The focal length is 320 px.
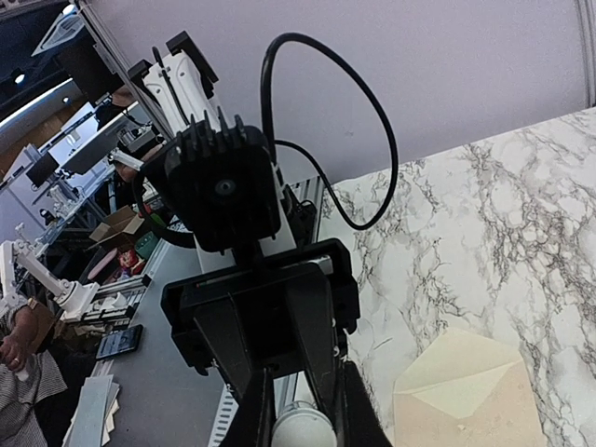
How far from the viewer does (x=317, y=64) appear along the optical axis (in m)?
0.614

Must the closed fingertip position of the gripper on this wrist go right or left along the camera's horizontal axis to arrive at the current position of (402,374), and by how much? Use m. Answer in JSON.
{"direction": "right", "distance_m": 0.136}

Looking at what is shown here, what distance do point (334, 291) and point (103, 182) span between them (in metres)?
3.750

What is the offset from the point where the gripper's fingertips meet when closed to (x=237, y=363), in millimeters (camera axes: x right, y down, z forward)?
(-22, 5, 24)

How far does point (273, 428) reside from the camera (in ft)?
0.214

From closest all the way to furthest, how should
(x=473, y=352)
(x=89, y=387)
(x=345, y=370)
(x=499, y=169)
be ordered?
(x=345, y=370) → (x=473, y=352) → (x=499, y=169) → (x=89, y=387)

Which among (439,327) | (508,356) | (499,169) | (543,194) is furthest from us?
(499,169)

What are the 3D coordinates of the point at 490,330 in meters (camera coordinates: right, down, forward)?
(0.245, 0.133, 0.327)

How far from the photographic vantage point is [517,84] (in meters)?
0.548

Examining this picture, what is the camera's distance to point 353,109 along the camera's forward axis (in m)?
0.666

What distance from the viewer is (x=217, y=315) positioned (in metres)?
0.135

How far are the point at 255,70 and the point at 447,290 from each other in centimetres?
56.2

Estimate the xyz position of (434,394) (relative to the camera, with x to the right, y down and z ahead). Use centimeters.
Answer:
(16.5, 19.8, 30.7)

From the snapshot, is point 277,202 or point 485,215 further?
point 485,215

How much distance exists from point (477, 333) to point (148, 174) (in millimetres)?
388

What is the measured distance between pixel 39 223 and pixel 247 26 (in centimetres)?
328.5

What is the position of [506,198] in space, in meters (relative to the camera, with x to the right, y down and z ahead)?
(0.361, -0.038, 0.455)

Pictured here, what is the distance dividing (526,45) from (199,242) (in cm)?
76.0

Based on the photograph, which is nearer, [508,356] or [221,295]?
[221,295]

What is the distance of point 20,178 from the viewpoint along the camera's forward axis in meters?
2.493

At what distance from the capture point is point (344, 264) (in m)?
0.169

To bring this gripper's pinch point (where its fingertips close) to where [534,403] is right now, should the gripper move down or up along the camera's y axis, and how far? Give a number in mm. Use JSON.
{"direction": "down", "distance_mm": 141}

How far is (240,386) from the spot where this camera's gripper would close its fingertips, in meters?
0.029

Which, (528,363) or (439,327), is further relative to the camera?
(439,327)

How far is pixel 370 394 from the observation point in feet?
1.138

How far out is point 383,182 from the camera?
654mm

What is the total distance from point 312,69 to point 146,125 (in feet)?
1.868
